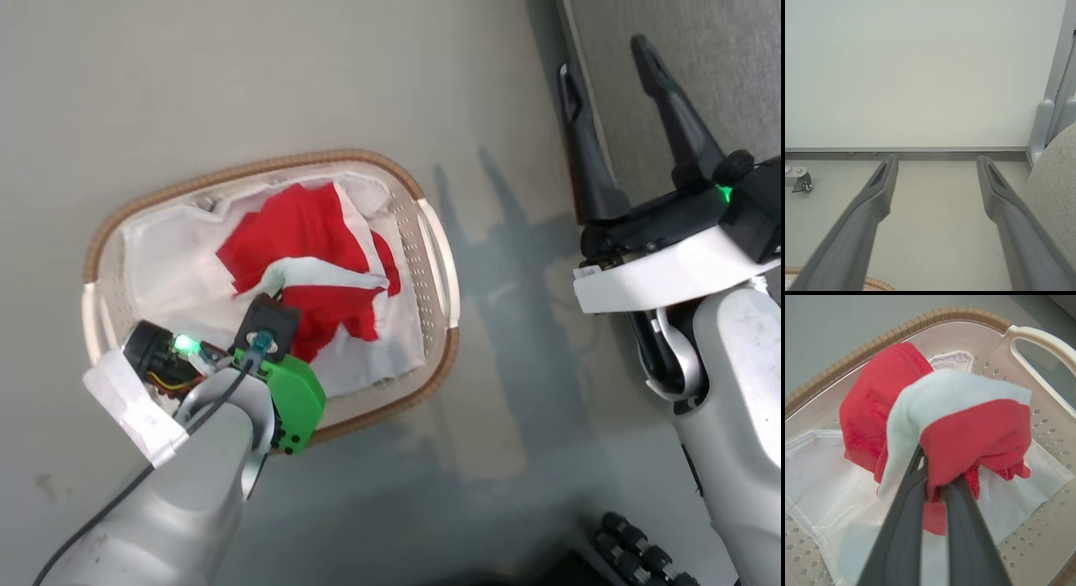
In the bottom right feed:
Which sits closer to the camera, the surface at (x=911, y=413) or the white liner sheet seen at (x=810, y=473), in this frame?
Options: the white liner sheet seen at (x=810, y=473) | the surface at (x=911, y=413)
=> the surface at (x=911, y=413)
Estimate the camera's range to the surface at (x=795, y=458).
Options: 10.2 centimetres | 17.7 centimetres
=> 17.7 centimetres
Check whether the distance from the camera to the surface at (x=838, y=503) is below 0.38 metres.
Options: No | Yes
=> Yes
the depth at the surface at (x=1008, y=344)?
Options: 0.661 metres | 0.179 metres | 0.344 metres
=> 0.179 metres
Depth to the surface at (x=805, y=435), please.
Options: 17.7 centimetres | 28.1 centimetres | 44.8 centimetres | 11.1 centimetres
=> 17.7 centimetres
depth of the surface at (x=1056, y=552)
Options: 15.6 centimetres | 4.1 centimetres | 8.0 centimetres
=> 15.6 centimetres
